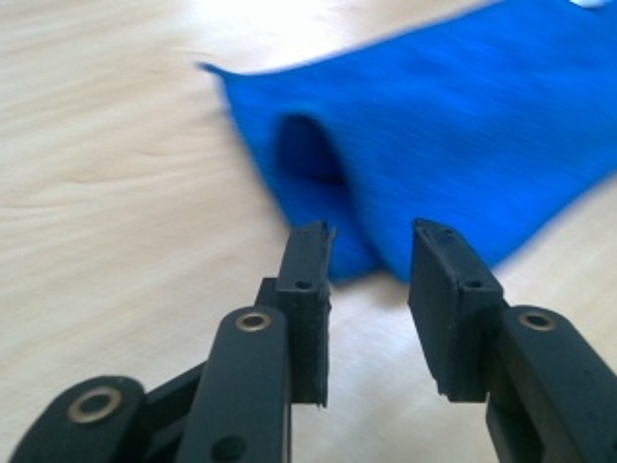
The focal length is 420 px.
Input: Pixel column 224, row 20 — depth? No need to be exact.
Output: 24 cm
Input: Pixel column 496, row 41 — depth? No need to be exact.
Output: 23 cm
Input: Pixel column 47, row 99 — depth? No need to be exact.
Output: 20 cm
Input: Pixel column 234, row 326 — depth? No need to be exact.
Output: 7 cm
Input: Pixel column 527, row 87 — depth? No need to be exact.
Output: 20 cm
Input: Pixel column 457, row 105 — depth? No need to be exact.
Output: 18 cm
